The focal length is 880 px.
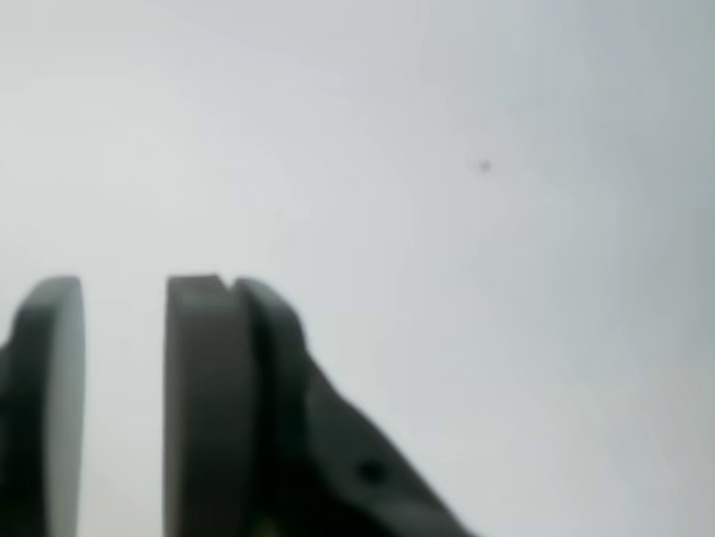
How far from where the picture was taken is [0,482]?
8.1cm

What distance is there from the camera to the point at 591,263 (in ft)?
0.638

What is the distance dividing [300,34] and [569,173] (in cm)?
6.2

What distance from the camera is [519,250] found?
192 mm

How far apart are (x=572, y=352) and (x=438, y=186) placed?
0.141 feet

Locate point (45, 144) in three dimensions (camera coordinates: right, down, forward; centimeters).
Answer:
(-6.4, -2.6, 17.7)

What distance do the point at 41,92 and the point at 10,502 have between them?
0.382 ft

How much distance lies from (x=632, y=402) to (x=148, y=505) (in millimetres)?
99

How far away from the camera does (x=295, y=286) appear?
0.182 m

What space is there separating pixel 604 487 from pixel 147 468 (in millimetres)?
91

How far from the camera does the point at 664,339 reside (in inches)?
7.65

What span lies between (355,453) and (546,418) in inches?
4.15

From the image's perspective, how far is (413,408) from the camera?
181 mm

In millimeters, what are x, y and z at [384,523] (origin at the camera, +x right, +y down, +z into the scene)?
(2, 23, 78)

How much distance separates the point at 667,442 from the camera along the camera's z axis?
190mm

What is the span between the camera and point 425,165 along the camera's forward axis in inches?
7.54

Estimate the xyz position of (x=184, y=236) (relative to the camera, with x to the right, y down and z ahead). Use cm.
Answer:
(-3.6, -0.7, 17.9)

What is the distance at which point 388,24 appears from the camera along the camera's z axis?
195mm
